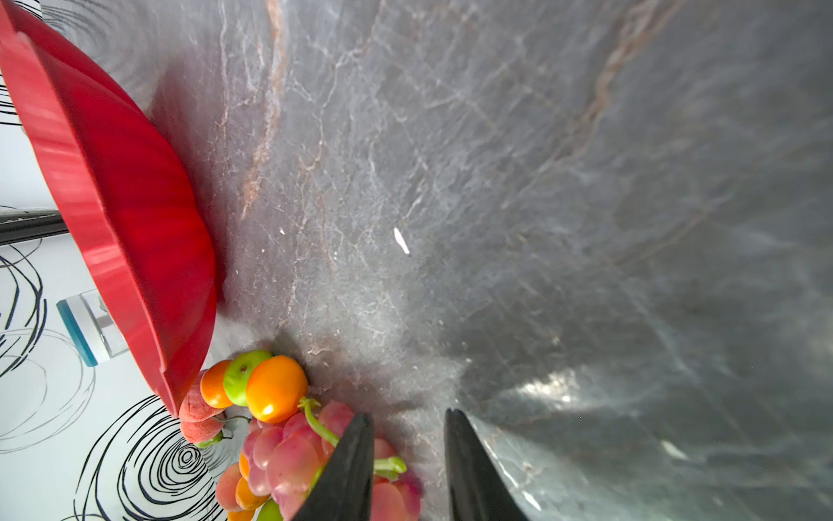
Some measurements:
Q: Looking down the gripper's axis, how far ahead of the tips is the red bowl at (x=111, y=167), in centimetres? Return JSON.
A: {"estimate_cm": 7.0}
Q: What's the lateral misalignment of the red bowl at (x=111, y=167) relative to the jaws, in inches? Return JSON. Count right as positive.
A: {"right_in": -5.0}
